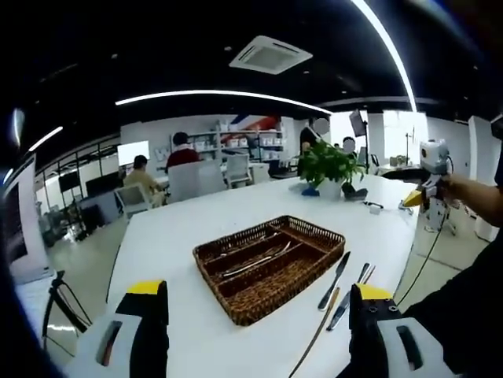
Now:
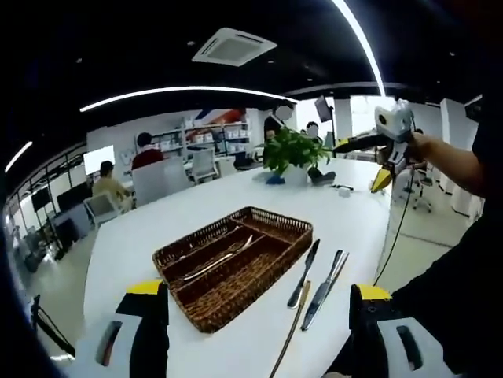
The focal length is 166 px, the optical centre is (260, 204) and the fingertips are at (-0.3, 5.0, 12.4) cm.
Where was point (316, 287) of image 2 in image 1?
[344, 294]
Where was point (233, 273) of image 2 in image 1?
[270, 275]
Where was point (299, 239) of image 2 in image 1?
[333, 250]
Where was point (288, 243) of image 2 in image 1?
[323, 252]
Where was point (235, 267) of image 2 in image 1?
[273, 269]
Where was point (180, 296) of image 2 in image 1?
[221, 290]
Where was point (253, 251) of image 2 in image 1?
[289, 257]
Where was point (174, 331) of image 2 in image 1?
[209, 322]
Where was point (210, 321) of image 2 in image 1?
[248, 314]
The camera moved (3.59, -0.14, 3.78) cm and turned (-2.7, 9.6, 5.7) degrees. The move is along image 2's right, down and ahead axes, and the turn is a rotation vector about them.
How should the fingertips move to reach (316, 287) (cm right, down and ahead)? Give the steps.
Same point in image 1: (344, 294)
Lens distortion: too large to triangulate
Estimated depth ≈ 28.3 cm
Right of the camera ≈ 10.9 cm
Down from the camera ≈ 16.3 cm
Offset = (right, down, depth) - fingertips = (10.9, 16.3, 28.3) - (-0.3, 5.0, 12.4) = (11.2, 11.3, 15.9) cm
Between the fingers? no
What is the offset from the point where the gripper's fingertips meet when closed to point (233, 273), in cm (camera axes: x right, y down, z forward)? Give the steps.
Same point in image 1: (270, 275)
Lens distortion: too large to triangulate
Estimated depth ≈ 33.8 cm
Right of the camera ≈ -6.1 cm
Down from the camera ≈ 15.1 cm
Offset = (right, down, depth) - fingertips = (-6.1, 15.1, 33.8) - (-0.3, 5.0, 12.4) = (-5.8, 10.1, 21.4) cm
Between the fingers? no
